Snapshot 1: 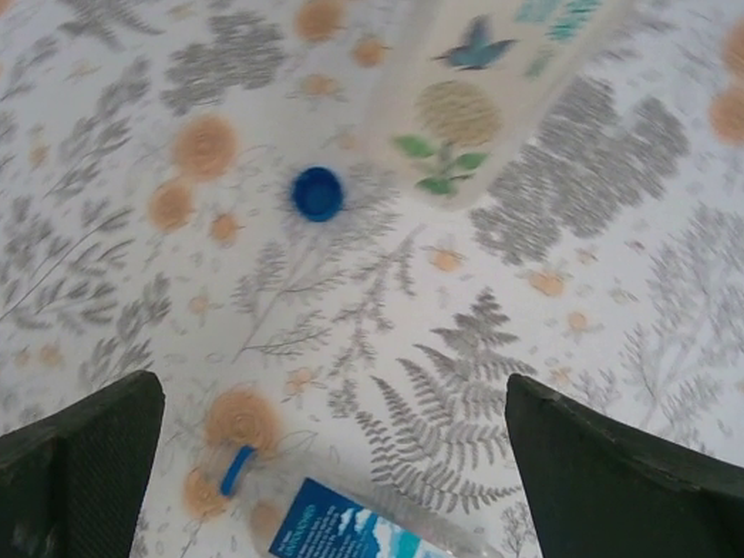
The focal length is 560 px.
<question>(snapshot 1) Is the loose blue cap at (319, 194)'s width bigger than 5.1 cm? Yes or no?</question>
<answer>No.</answer>
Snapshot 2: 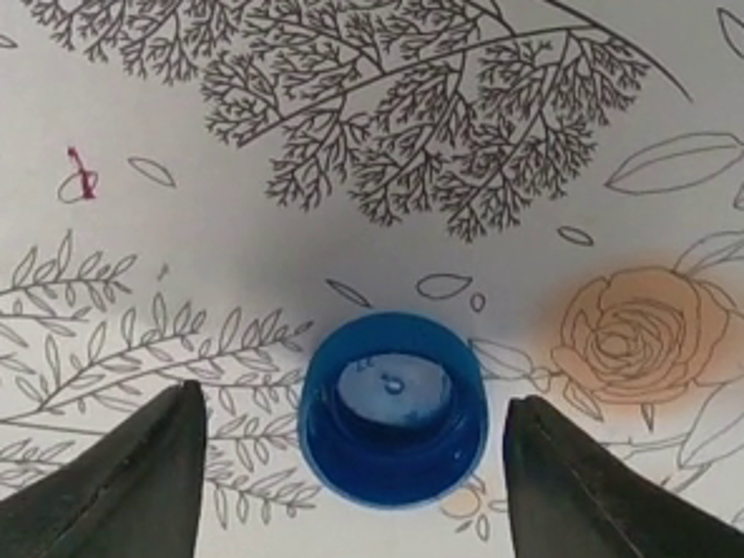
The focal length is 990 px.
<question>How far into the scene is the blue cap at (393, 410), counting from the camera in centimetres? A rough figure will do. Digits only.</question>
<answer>17</answer>
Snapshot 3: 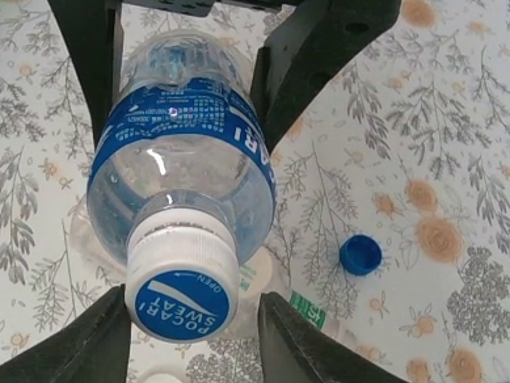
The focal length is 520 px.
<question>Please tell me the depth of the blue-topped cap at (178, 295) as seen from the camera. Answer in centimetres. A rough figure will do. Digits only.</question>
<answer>13</answer>
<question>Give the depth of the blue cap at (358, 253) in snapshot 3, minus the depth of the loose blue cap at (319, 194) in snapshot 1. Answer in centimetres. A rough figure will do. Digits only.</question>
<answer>8</answer>
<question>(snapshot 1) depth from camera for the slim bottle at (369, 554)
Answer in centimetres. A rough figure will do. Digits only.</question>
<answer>26</answer>
